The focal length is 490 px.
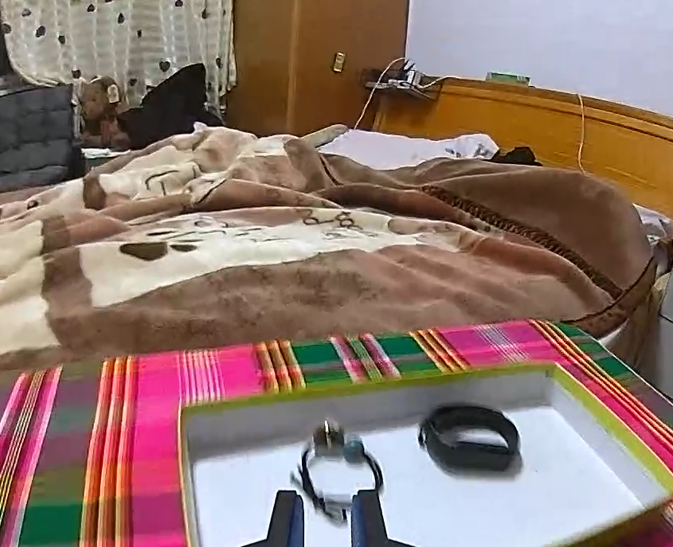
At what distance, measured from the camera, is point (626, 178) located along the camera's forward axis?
1199 millimetres

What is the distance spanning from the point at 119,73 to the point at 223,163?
4.690 feet

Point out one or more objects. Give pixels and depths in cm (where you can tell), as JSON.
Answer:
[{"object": "plaid cloth", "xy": [35, 537], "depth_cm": 19.8}, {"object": "charm", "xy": [338, 449], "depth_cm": 28.7}, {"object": "brown blanket", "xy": [178, 251], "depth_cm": 75.1}, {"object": "black band", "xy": [469, 438]}]

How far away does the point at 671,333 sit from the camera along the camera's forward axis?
0.800m

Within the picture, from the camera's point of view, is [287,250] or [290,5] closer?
[287,250]

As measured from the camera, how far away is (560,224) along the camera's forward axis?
2.940ft

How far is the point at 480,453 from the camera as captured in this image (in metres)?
0.272

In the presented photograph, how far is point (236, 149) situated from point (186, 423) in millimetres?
1194

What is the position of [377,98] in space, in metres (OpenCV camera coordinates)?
(0.178, -0.792, 2.092)

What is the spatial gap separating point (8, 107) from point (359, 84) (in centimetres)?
166.3

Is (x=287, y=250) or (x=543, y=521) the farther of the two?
(x=287, y=250)

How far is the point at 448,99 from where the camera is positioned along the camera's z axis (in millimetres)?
1803

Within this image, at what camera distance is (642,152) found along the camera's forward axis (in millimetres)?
1150

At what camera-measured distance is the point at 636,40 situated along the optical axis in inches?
46.13

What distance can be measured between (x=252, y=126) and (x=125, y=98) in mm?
676

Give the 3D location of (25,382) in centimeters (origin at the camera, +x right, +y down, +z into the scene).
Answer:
(-25.2, 7.6, 33.1)

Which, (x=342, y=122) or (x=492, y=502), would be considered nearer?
(x=492, y=502)

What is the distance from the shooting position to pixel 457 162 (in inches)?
46.47
